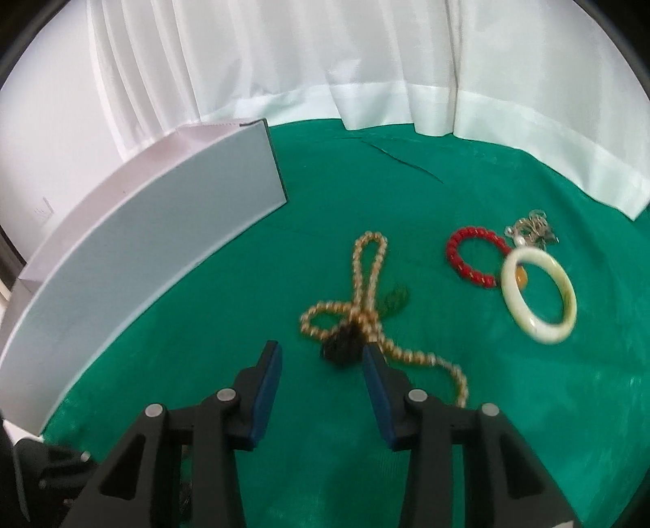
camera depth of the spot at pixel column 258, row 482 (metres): 0.10
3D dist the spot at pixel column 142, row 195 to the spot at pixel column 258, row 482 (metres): 0.21
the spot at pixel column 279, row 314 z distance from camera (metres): 0.17
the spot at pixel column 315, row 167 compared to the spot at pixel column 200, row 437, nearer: spot at pixel column 200, row 437
